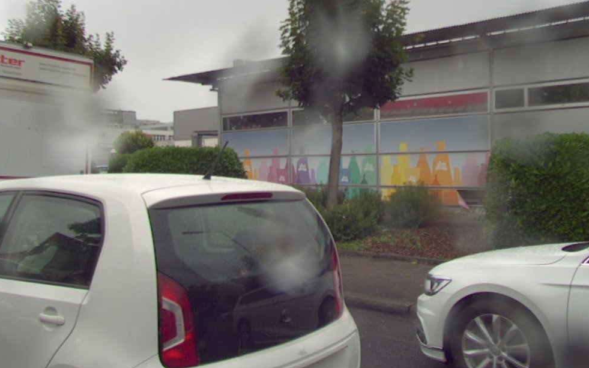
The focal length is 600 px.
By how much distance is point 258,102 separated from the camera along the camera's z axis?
22403 millimetres

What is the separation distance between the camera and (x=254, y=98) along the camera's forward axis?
2249cm

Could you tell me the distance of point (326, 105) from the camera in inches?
517

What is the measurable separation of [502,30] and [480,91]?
169cm

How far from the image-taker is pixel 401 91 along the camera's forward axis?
43.9ft

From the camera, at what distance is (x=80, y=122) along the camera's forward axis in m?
11.2

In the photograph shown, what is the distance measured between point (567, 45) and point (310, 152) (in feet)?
28.9

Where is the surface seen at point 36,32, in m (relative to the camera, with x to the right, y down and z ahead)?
(-8.72, -5.00, 19.93)

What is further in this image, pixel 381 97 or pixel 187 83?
pixel 187 83

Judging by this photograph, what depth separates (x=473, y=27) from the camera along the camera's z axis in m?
15.5

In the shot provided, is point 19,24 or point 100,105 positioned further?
point 19,24

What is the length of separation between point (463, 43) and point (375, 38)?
4128 millimetres

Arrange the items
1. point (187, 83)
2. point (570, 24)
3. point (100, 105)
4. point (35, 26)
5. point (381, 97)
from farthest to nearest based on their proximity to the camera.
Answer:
point (187, 83) → point (35, 26) → point (570, 24) → point (381, 97) → point (100, 105)

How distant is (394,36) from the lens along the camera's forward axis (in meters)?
12.4

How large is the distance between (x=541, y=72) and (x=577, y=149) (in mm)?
7376

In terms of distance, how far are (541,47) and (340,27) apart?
21.1 ft

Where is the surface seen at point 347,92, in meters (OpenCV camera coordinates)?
(1.16, -1.92, 12.87)

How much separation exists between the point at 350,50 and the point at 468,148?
6.61 m

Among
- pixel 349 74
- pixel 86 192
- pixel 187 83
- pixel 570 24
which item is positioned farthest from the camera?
pixel 187 83

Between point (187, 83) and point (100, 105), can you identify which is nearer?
point (100, 105)

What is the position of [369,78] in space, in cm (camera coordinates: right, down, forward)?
(164, -223, 1301)

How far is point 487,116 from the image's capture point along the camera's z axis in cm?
1642

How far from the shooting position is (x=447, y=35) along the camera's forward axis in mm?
16483
